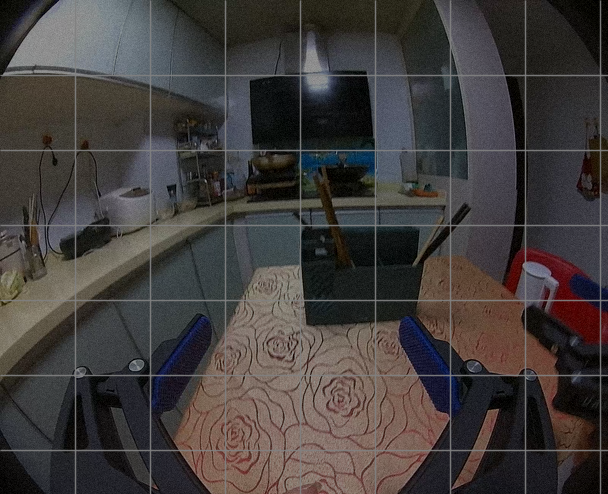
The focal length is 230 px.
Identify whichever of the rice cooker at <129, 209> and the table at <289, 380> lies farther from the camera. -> the rice cooker
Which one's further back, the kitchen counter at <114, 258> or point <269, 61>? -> point <269, 61>
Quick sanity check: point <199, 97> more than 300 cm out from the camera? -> no
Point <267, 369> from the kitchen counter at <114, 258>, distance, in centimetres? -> 59.0 cm
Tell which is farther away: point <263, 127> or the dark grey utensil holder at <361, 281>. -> point <263, 127>
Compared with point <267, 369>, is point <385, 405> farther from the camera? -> no
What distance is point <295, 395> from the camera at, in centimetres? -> 27.2 cm
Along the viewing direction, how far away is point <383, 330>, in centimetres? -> 38.4 cm
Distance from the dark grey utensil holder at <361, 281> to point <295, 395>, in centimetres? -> 20.7 cm
